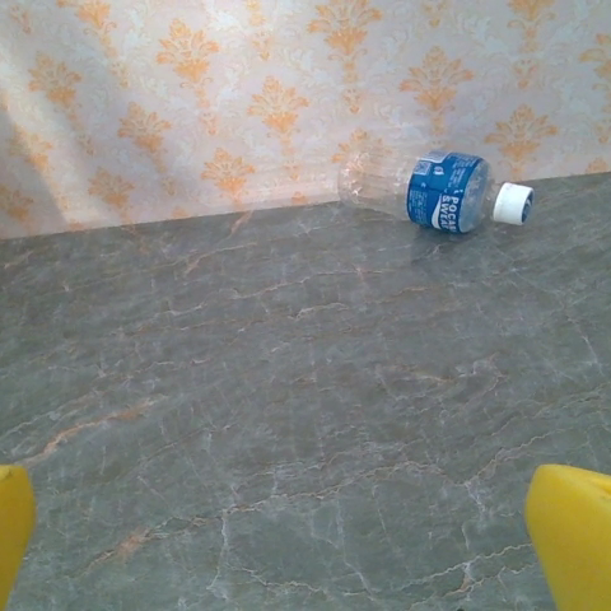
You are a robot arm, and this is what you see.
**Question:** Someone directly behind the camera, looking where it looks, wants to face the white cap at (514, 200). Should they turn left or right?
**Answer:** right

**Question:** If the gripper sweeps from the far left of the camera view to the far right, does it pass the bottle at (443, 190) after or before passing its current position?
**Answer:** after

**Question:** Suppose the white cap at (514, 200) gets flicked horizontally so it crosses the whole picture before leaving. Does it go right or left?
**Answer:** left

